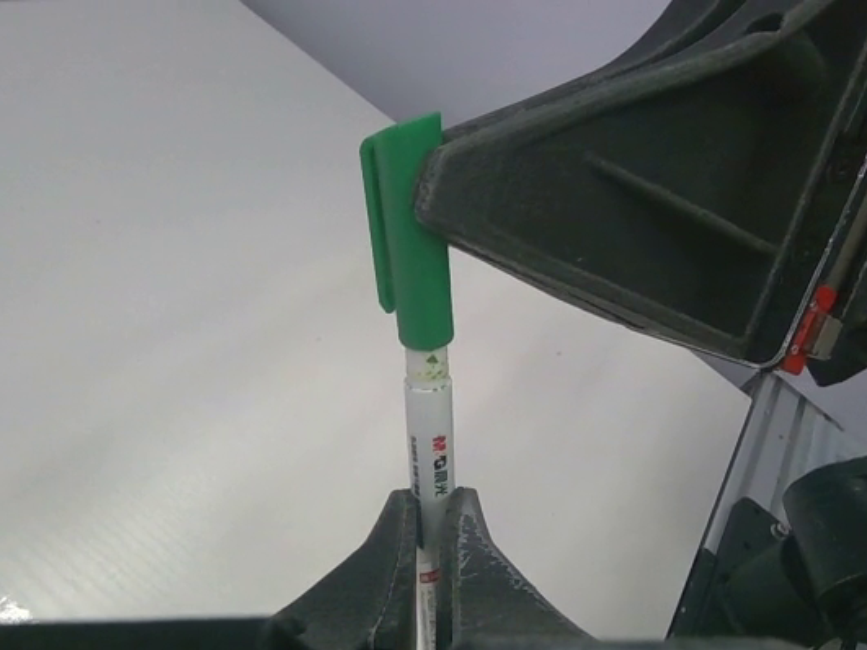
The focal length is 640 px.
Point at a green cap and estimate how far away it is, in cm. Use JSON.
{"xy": [410, 257], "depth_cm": 11.6}
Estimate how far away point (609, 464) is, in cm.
47.6
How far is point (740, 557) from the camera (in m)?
0.456
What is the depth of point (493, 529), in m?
0.397
